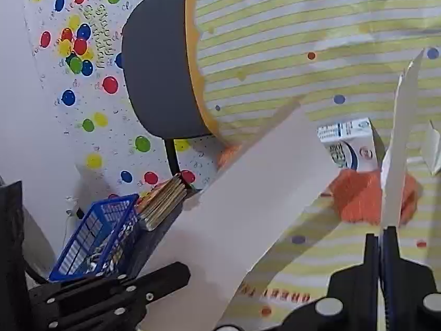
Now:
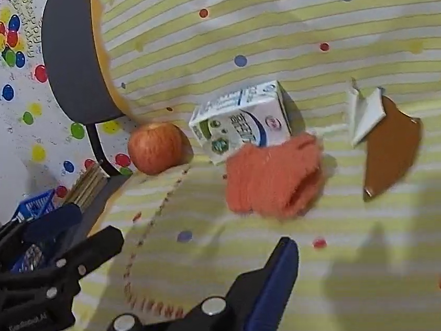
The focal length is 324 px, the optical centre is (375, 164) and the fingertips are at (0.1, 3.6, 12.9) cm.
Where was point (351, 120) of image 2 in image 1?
[433, 155]
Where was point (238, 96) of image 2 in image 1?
[337, 128]
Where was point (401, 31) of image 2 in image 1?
out of view
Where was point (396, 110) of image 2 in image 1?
out of view
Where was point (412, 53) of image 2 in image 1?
out of view
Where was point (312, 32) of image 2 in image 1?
[403, 82]
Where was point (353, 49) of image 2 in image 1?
[433, 97]
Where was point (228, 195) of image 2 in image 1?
[338, 209]
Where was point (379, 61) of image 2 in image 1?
out of view
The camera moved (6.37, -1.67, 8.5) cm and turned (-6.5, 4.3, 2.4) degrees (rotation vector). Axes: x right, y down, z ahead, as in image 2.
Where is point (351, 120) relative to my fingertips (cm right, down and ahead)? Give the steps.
In image 1: (433, 155)
Lens distortion: small
Corrected for the turn = (433, 155) rotated by (6.5, -4.3, -2.4) degrees = (407, 116)
Shift in x = 407 - 351 = 56 px
Pixels from centre = 407 - 375 = 32 px
Depth = (focal length * move right - pixels from centre * move ahead) / shift = (324 * 6.37 - 32 * 8.5) / 56 = (2063.88 - 272) / 56 = 1791.88 / 56 = 32.0 cm
Right of the camera = (x - centre x) * depth / focal length = (351 - 375) * 32.0 / 324 = -2.4 cm
Down from the camera = (y - centre y) * depth / focal length = (120 - 164) * 32.0 / 324 = -4.3 cm
Offset = (right, down, depth) - fingertips = (-2.4, -4.3, 32.0) - (0.1, 3.6, 12.9) = (-2.5, -7.9, 19.1) cm
If I closed now, would that point be between the fingertips? no
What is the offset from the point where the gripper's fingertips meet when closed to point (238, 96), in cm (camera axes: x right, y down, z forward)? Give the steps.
In image 1: (337, 128)
Lens distortion: too large to triangulate
Estimated depth ≈ 32.4 cm
Right of the camera ≈ -14.8 cm
Down from the camera ≈ -7.4 cm
Offset = (right, down, depth) - fingertips = (-14.8, -7.4, 32.4) - (0.1, 3.6, 12.9) = (-14.9, -11.0, 19.5) cm
If I closed now, would that point be between the fingertips? no
